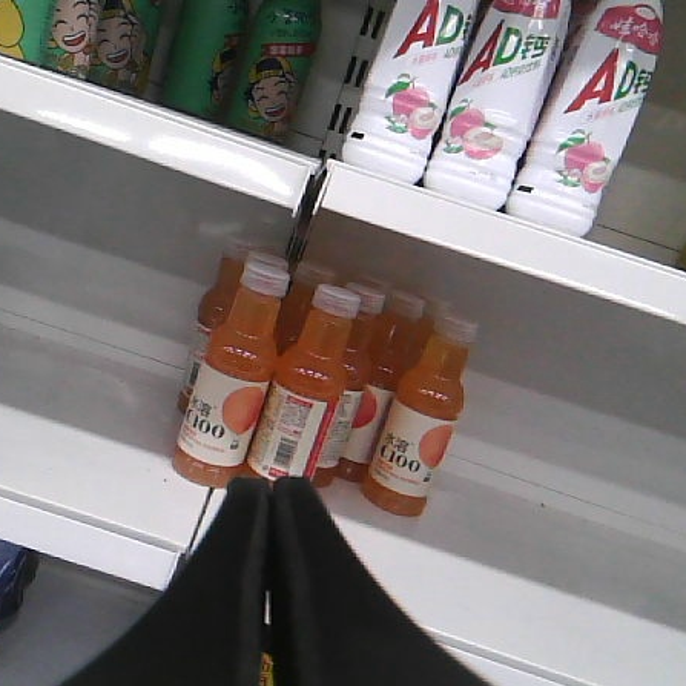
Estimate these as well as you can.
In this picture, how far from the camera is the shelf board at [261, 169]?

I'd say 0.478 m.

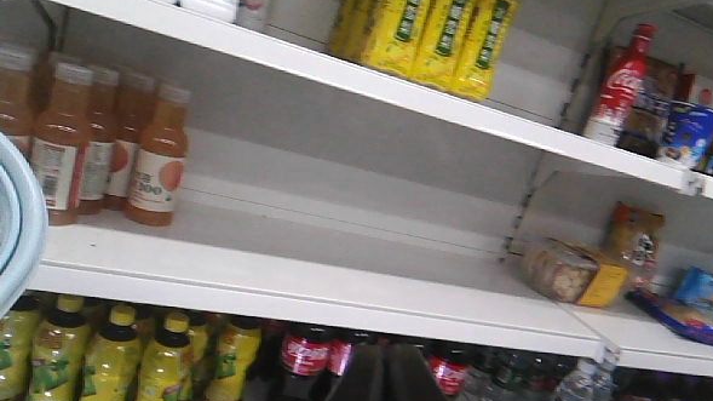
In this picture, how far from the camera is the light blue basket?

I'd say 0.247 m.

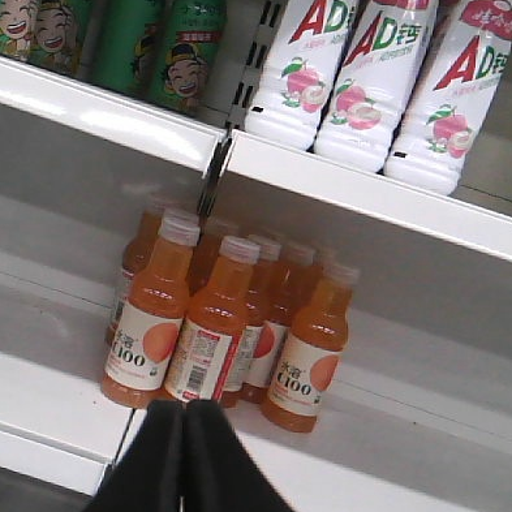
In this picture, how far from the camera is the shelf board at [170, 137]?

I'd say 0.478 m.

